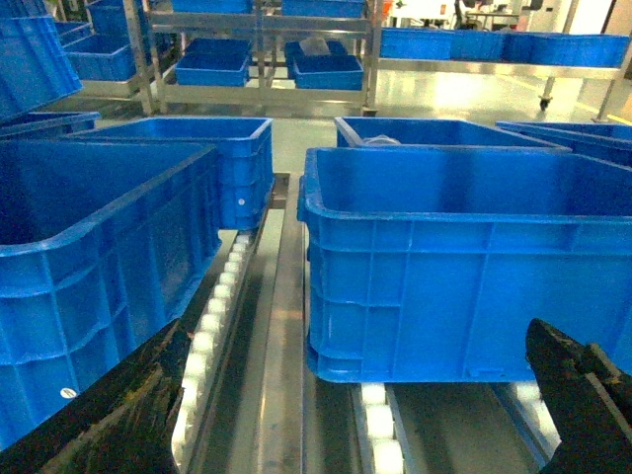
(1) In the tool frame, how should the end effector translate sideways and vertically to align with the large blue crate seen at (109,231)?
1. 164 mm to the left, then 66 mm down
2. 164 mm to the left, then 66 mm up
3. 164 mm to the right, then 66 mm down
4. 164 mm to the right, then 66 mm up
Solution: 1. 164 mm to the left, then 66 mm down
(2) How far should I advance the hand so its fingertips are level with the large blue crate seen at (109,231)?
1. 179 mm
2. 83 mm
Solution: 1. 179 mm
